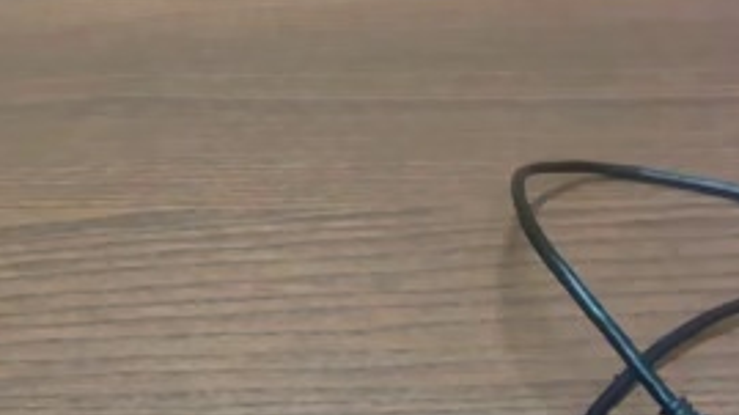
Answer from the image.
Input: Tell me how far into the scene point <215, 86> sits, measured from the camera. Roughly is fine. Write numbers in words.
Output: four hundred fifty-seven millimetres
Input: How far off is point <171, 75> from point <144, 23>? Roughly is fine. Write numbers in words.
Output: seventy-three millimetres
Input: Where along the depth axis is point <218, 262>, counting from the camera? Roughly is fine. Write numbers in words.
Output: three hundred forty millimetres
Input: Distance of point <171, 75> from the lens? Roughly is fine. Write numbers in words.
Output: four hundred sixty-five millimetres
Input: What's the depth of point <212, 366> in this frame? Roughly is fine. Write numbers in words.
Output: two hundred ninety-three millimetres
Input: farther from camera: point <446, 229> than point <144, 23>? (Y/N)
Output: N
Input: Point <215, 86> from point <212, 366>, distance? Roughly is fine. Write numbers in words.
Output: two hundred two millimetres
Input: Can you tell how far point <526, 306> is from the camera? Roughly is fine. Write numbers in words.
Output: three hundred twenty-seven millimetres
